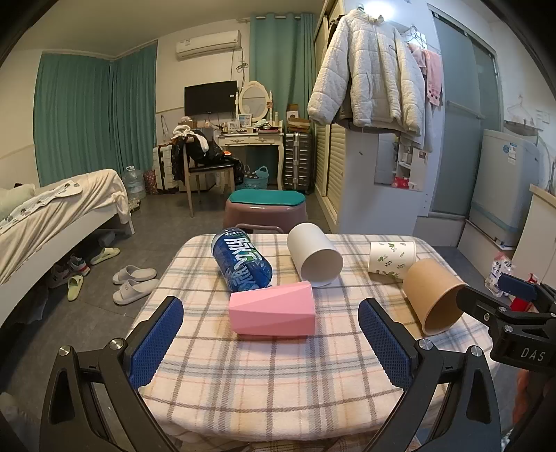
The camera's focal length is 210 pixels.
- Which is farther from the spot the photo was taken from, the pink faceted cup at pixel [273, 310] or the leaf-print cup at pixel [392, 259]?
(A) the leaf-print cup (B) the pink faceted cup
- (A)
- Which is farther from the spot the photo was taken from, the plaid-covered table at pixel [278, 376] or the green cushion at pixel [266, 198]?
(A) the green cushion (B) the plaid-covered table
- (A)
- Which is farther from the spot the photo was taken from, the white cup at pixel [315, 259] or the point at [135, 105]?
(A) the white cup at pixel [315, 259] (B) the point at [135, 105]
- (B)
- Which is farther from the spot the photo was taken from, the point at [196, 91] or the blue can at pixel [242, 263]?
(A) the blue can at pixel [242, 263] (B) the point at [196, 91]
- (B)
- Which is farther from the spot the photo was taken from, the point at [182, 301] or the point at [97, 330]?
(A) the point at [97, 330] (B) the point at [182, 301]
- (A)
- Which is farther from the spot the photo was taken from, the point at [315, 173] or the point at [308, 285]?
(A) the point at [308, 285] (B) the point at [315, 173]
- (B)
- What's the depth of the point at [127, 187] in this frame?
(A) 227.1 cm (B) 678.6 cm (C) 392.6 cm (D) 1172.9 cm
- (A)
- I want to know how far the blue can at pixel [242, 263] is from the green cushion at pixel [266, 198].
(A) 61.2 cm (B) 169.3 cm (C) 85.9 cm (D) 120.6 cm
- (A)
